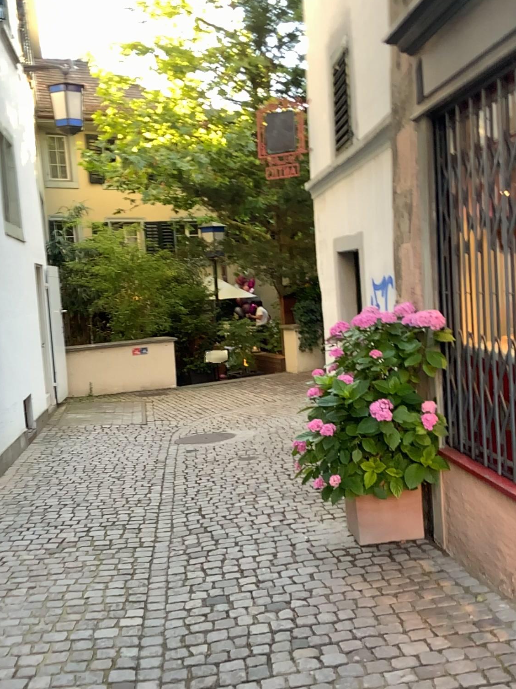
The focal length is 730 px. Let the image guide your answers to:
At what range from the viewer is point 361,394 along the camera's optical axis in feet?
12.5

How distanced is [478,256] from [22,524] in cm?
345

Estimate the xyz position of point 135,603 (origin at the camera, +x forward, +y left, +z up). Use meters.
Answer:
(3.48, 0.58, -1.22)

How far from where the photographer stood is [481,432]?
11.1 feet

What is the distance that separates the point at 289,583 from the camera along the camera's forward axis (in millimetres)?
3555

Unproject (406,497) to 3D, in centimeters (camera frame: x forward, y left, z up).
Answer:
(393, -80, -82)

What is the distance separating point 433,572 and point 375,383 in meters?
0.98

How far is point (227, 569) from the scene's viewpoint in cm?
383

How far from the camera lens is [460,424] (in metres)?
3.58

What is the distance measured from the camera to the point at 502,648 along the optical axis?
8.76ft

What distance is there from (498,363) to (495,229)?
580 millimetres

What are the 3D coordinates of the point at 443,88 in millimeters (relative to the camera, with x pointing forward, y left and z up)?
(3221, -831, 1142)

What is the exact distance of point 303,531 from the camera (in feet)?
14.3

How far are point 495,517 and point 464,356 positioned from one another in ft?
2.53

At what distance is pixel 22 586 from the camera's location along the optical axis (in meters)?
3.80

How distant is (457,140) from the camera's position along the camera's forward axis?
3422 millimetres
